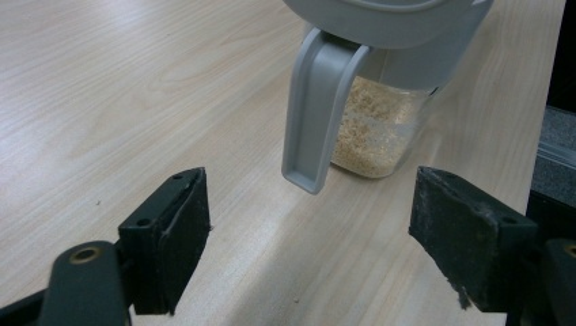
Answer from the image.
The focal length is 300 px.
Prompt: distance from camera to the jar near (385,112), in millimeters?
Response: 140 mm

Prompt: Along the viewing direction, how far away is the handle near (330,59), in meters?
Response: 0.106 m

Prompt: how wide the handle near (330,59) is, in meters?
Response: 0.022 m

